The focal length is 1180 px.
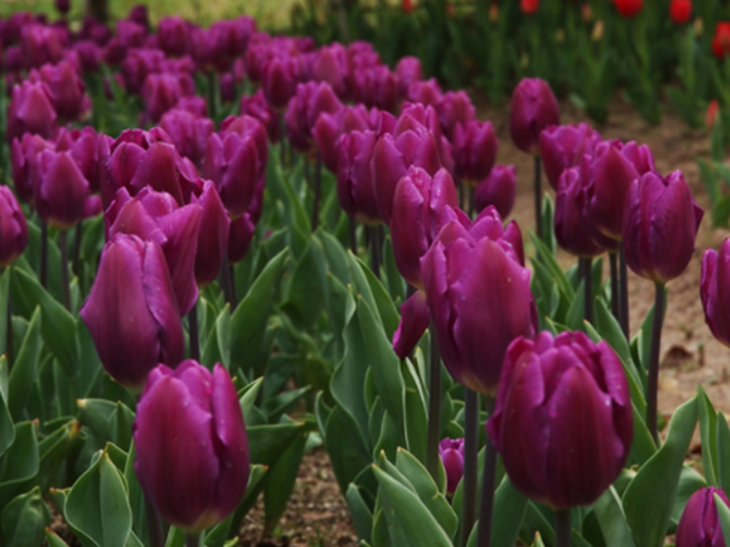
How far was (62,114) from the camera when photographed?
3.62m

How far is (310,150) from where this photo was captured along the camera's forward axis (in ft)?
11.0

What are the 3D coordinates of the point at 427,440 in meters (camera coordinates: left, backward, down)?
(-0.10, -1.99, 0.28)

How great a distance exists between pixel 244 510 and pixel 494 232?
1.13 metres

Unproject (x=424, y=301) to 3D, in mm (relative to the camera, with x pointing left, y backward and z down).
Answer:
(-82, -1626, 38)

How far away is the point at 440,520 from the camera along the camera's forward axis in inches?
66.7

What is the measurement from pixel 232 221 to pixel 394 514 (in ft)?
3.22

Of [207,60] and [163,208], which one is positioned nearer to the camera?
[163,208]

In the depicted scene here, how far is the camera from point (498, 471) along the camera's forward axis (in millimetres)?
1892

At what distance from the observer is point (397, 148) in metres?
1.99

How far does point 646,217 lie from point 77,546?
141 cm

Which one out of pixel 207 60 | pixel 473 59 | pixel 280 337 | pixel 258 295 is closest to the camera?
pixel 258 295

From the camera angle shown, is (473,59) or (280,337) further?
(473,59)

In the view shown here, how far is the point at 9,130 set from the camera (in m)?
3.06

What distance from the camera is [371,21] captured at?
33.0 ft

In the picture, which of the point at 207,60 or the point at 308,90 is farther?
the point at 207,60

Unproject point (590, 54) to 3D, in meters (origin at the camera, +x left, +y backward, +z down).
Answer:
(-1.26, -6.62, -1.23)

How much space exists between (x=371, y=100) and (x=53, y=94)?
0.95 metres

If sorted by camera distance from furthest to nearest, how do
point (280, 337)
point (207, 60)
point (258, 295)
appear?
point (207, 60) > point (280, 337) > point (258, 295)

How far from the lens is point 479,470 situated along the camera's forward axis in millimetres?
1957

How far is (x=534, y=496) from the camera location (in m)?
1.15

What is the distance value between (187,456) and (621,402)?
16.6 inches

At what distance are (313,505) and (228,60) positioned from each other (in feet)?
8.31
